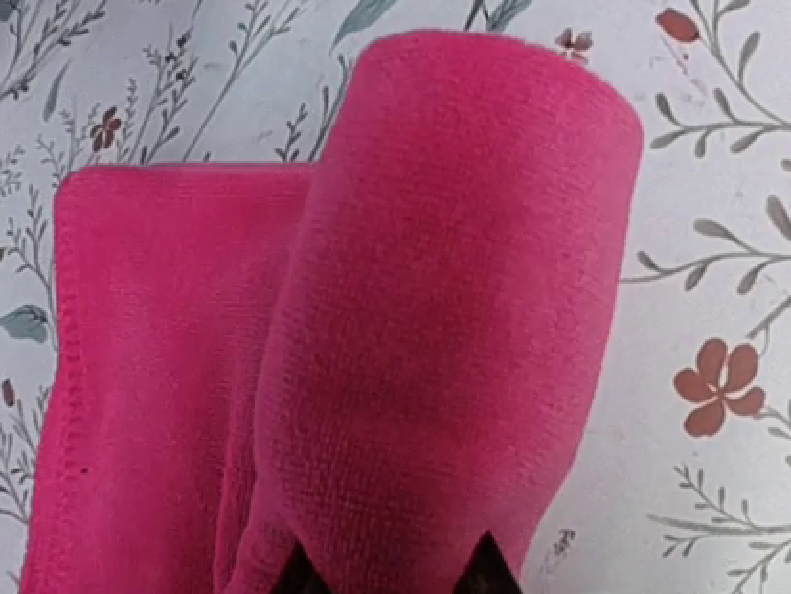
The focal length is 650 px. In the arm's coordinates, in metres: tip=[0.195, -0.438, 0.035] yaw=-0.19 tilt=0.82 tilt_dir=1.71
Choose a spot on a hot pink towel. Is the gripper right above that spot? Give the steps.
Hot pink towel: at (420, 332)
Going straight down, the gripper lands at: (396, 556)
Error right in the picture ~ 0.011 m
Error up in the picture ~ 0.033 m
Picture right, in the arm's axes = (cos(yaw), sin(yaw)) = (cos(-0.19), sin(-0.19)) = (0.982, -0.189)
Picture up, in the arm's axes = (-sin(yaw), cos(yaw)) = (0.189, 0.982)
Move = error right * picture right + error up * picture up = 0.011 * (0.982, -0.189) + 0.033 * (0.189, 0.982) = (0.017, 0.030) m
Target = tip + move = (0.195, -0.438) + (0.017, 0.030) = (0.212, -0.408) m
Distance to move = sqrt(0.017**2 + 0.030**2) = 0.034 m
Lined up (within 0.02 m)? 0.034 >= 0.02, so no
